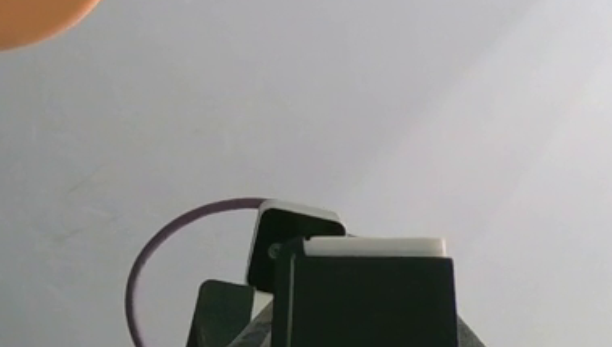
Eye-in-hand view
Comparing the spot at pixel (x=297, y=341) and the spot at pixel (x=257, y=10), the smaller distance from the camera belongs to the spot at pixel (x=297, y=341).
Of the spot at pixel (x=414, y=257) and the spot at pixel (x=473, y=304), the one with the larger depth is the spot at pixel (x=473, y=304).
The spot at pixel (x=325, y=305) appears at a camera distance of 3 inches.
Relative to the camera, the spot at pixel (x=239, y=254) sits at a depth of 30 inches.
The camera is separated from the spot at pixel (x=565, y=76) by 30 inches.
